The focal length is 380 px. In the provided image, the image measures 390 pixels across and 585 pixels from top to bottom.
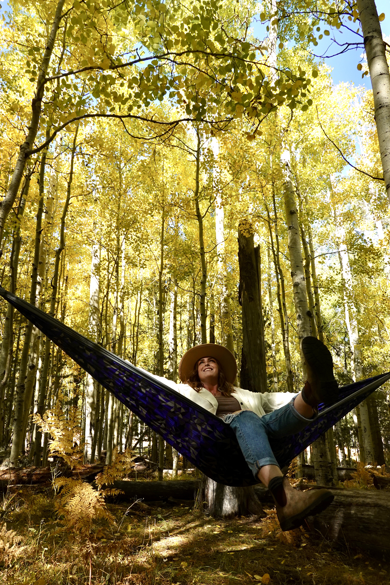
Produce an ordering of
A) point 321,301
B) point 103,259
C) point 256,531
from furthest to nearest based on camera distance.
point 321,301
point 103,259
point 256,531

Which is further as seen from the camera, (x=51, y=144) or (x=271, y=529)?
(x=51, y=144)

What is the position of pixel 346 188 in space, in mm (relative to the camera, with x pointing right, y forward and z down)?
(3256, 8188, -2249)

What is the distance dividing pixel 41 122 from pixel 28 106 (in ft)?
8.31

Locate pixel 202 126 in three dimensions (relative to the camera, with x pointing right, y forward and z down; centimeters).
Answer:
(9, 468, -209)

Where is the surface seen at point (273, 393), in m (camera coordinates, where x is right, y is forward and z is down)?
(0.45, 2.20, 0.58)

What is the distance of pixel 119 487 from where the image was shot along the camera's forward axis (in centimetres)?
363

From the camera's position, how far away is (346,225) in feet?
26.5

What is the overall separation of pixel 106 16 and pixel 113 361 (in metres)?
3.78

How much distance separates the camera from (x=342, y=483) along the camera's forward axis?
494cm

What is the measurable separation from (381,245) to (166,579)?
6693 mm

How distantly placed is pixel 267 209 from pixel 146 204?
263 centimetres

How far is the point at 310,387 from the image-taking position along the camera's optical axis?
5.84 feet

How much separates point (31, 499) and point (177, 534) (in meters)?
1.23

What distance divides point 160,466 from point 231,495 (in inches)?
95.5

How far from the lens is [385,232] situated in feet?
30.2

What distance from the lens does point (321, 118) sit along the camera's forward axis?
7304 millimetres

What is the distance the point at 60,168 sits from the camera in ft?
22.2

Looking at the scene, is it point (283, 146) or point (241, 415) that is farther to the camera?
point (283, 146)

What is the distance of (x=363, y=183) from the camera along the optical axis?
8143 millimetres

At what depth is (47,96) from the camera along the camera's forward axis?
376 cm

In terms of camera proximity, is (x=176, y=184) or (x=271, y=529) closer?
(x=271, y=529)

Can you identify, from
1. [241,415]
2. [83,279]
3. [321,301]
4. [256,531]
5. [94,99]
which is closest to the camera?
[241,415]
